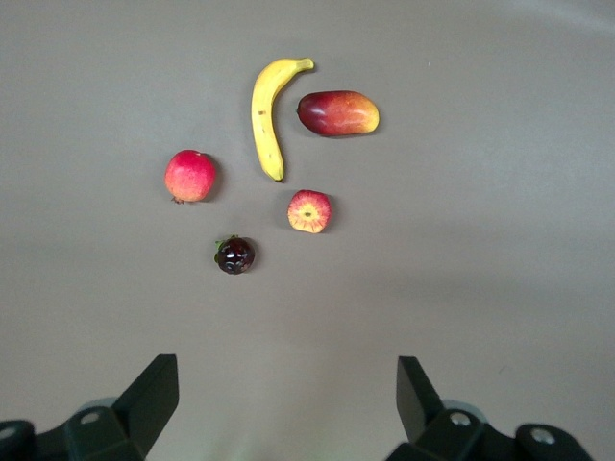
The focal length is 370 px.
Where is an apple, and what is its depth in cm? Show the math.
Position in the image: (308, 211)
Endpoints: (287, 208), (331, 214)
Span in pixels = sqrt((331 - 287)**2 + (214 - 208)**2) = 44 px
Physical span ~ 6.7 cm
Depth = focal length * physical span / span in pixels = 370 * 6.7 / 44 = 56.3 cm
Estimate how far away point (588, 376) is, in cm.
63.9
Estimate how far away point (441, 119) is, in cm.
58.5
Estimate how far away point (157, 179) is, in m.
0.63
